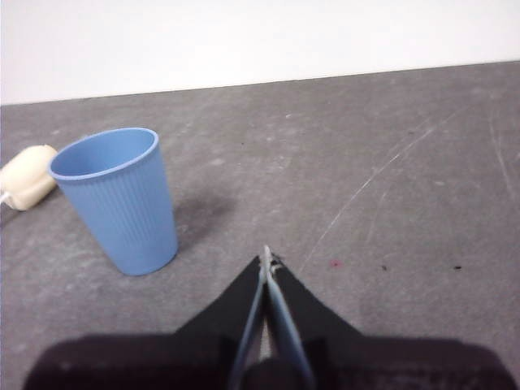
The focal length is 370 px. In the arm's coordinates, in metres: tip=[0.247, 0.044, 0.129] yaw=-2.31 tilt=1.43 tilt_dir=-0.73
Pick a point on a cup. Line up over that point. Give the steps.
Cup: pixel (109, 172)
Where the gripper would land: below the image
Offset right in the image ≈ -0.108 m
Offset up in the image ≈ 0.122 m
Image right, in the arm's axes = (cos(yaw), sin(yaw)) = (cos(-2.31), sin(-2.31)) = (-0.674, -0.739)
Image up, in the arm's axes = (-sin(yaw), cos(yaw)) = (0.739, -0.674)
Move = offset right × image right + offset up × image up = -0.108 × (-0.674, -0.739) + 0.122 × (0.739, -0.674) = (0.163, -0.002) m
Goal = tip + move = (0.247, 0.044) + (0.163, -0.002) = (0.410, 0.042) m
Length of the move = √(0.163² + (-0.002)²) = 0.163 m
Lined up before the move (within 0.02 m)? 0.163 ≥ 0.02, so no
